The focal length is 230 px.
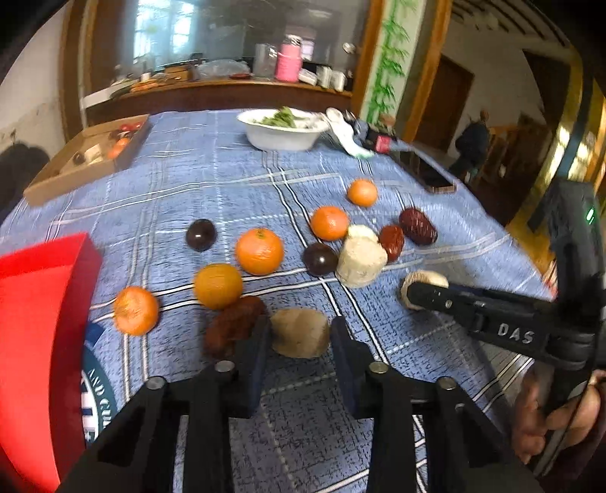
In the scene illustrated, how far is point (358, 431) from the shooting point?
0.346ft

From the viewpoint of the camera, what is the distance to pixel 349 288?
18.0 centimetres

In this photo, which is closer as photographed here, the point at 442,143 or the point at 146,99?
the point at 146,99

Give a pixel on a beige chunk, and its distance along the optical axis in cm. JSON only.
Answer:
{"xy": [300, 332], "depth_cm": 11.4}

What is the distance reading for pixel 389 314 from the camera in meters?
0.17

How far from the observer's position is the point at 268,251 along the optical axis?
161 millimetres

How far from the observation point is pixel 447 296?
0.13 metres

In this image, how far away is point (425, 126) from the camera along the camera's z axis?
329.1cm

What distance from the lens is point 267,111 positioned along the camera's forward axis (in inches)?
14.23

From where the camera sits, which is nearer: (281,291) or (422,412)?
(422,412)

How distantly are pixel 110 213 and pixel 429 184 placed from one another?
1.546 feet

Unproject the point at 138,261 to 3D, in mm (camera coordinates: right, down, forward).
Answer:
(-136, 0, 162)

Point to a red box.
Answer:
[38,322]

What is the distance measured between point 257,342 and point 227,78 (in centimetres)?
91.4

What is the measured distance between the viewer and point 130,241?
17.5 centimetres

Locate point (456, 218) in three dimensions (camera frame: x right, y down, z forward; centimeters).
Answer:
(22.3, -6.1, 27.3)

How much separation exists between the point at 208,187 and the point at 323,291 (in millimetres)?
177

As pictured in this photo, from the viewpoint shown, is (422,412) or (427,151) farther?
(427,151)

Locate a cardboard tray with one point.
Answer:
[91, 159]

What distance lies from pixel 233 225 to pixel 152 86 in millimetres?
865
